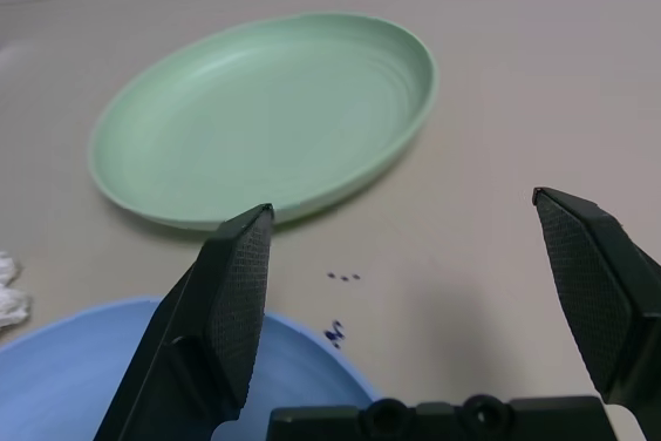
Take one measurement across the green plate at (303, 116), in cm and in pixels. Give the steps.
True size ≈ 19.0 cm
Endpoints: (90, 148), (434, 97)
Size in the image = √((434 − 90)² + (148 − 97)²) = 348 px
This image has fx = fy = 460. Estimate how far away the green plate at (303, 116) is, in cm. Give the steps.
Depth = focal length × true size ÷ size in the image = 460 × 19.0 ÷ 348 = 25.1 cm
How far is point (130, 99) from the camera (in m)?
0.29
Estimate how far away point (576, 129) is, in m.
0.25
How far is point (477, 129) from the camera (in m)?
0.26
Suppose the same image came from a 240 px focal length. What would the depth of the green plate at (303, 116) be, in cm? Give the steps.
Depth = focal length × true size ÷ size in the image = 240 × 19.0 ÷ 348 = 13.1 cm
